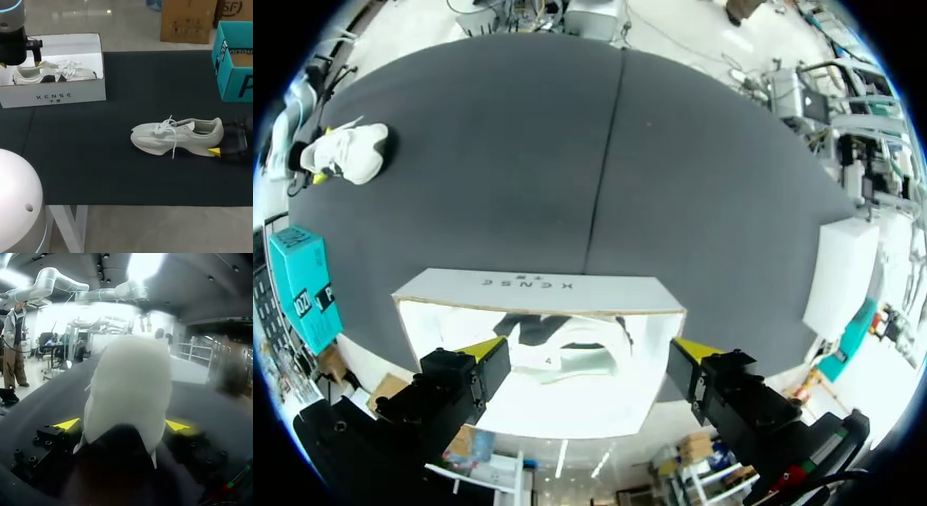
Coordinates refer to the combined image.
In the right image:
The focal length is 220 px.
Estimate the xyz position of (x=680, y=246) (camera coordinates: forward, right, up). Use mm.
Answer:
(323, 135, 20)

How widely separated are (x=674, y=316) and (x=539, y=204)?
22.7 cm

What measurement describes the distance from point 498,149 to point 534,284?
191 mm

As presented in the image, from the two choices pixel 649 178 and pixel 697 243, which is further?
pixel 697 243

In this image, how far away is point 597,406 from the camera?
30.5 centimetres

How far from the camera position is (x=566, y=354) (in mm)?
294

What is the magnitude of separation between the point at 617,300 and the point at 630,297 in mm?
20

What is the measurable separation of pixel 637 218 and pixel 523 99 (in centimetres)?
23.6

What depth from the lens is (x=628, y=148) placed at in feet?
0.90

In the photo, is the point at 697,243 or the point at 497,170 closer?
the point at 497,170

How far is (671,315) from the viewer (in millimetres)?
265

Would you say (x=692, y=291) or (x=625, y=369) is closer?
(x=625, y=369)

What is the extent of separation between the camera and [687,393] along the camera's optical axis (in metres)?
0.08

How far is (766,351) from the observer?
0.44 m

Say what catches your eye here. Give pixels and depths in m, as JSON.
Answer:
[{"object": "white shoebox", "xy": [539, 287], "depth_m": 0.269}]

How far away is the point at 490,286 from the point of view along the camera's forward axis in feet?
0.86

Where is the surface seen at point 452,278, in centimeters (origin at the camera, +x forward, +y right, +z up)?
(27.0, -19.7, -2.7)

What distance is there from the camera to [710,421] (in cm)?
5.9
